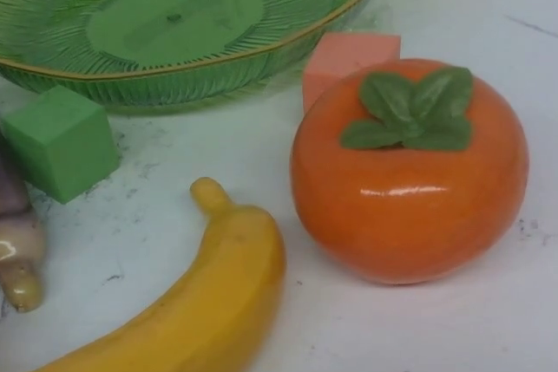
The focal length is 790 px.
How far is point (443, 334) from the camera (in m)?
0.276
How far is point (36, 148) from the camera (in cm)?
34.4
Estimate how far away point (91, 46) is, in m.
0.461
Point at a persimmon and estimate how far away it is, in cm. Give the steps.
Position in the image: (409, 149)
Edge pixels: (302, 223), (517, 116)
Span in the image = √((517 - 302)² + (223 - 116)²) = 240 px
Physical span ≈ 8.1 cm
Distance = focal length · physical span / span in the image = 790 · 8.1 / 240 = 26.7 cm
